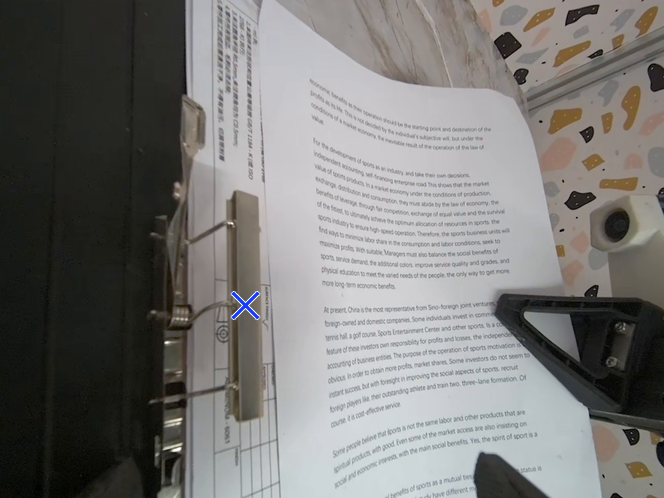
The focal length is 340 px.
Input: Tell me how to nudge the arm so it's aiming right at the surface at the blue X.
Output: Move the gripper 0.019 m left and 0.035 m up.
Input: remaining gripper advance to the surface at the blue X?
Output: About 0.032 m, forward only.
